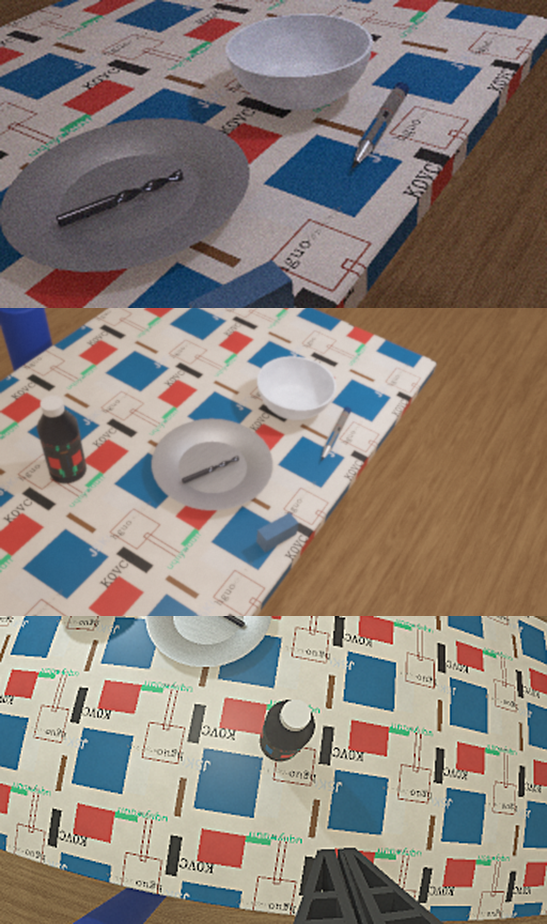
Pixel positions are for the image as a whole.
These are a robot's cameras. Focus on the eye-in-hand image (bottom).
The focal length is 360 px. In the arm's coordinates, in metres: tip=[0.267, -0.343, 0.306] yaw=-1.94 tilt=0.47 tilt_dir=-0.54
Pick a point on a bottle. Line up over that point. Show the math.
Bottle: pixel (286, 730)
Spot straight below the gripper: (261, 824)
Offset right in the picture ≈ 0.021 m
Offset up in the picture ≈ 0.101 m
Picture right, in the arm's axes = (cos(yaw), sin(yaw)) = (cos(-1.94), sin(-1.94)) = (-0.361, -0.933)
Picture up, in the arm's axes = (-sin(yaw), cos(yaw)) = (0.933, -0.361)
Move = offset right · picture right + offset up · picture up = 0.021 · (-0.361, -0.933) + 0.101 · (0.933, -0.361) = (0.087, -0.056) m
New position = tip + move = (0.267, -0.343) + (0.087, -0.056) = (0.354, -0.399) m
Length of the move = √(0.087² + (-0.056)²) = 0.103 m
Lined up to begin with (within 0.02 m)? 0.103 ≥ 0.02, so no
